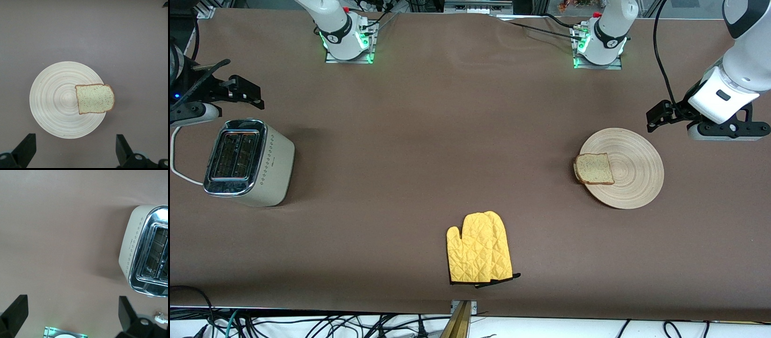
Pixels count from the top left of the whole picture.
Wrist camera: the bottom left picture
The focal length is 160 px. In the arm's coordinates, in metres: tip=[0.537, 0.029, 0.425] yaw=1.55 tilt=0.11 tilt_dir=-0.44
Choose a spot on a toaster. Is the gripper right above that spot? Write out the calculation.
Toaster: at (162, 250)
Spot straight below the gripper: (85, 234)
Error right in the image ≈ 0.207 m
Error up in the image ≈ -0.016 m
Image right, in the arm's axes = (cos(yaw), sin(yaw)) = (cos(1.55), sin(1.55)) = (0.021, 1.000)
Image up, in the arm's axes = (-sin(yaw), cos(yaw)) = (-1.000, 0.021)
Move = error right · image right + error up · image up = 0.207 · (0.021, 1.000) + (-0.016) · (-1.000, 0.021) = (0.020, 0.207) m
Goal = tip + move = (0.537, 0.029) + (0.020, 0.207) = (0.557, 0.236) m
Length of the move = √(0.020² + 0.207²) = 0.208 m
Lined up (within 0.02 m)? 0.208 ≥ 0.02, so no
